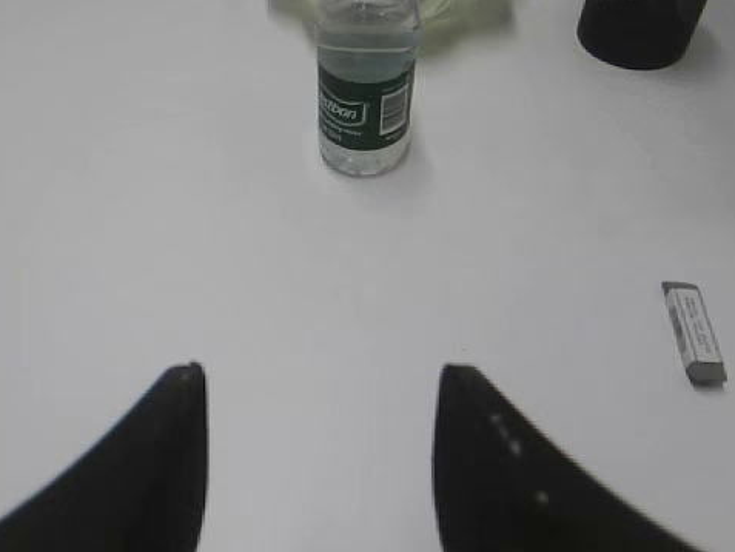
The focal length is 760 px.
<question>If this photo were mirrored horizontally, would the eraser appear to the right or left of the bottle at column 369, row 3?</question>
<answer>Left.</answer>
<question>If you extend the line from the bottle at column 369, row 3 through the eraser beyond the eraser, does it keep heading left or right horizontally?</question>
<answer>Right.</answer>
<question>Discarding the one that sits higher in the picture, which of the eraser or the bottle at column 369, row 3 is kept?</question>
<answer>The eraser.</answer>
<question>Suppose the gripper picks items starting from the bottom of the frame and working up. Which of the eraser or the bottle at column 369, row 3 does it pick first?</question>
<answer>The eraser.</answer>
